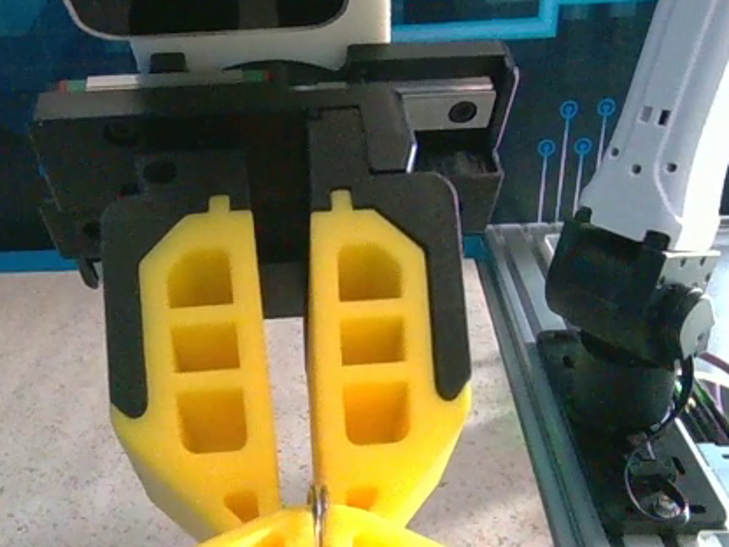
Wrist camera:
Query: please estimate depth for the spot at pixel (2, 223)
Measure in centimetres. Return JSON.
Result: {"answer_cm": 75.9}
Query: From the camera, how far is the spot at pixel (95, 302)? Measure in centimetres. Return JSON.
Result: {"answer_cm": 65.1}
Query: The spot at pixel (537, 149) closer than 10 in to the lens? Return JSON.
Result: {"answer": false}
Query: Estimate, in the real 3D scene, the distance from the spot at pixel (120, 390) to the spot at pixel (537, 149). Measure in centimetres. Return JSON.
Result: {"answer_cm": 66.2}
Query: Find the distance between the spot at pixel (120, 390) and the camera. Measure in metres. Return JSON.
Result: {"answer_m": 0.104}
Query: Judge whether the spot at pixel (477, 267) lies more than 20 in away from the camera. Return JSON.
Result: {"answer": true}
